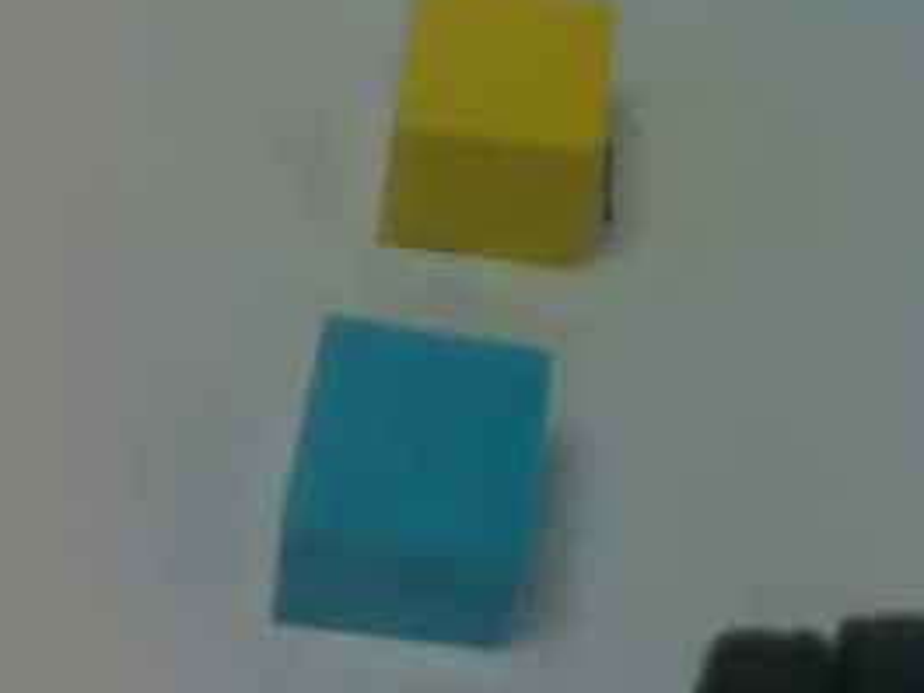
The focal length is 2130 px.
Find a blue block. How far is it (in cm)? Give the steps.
Location: (421, 463)
Endpoints: (393, 634), (436, 332)
Apparent size = sqrt((436 - 393)^2 + (634 - 332)^2) = 305 px
Real size: about 5.2 cm
Depth = focal length * real size / apparent size = 2130 * 5.2 / 305 = 36.3 cm
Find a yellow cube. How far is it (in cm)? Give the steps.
Location: (505, 68)
Endpoints: (395, 105), (607, 135)
Apparent size = sqrt((607 - 395)^2 + (135 - 105)^2) = 214 px
Real size: about 3.9 cm
Depth = focal length * real size / apparent size = 2130 * 3.9 / 214 = 38.8 cm
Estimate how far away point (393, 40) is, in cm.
45.4
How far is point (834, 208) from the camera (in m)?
0.454
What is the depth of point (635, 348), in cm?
42.0
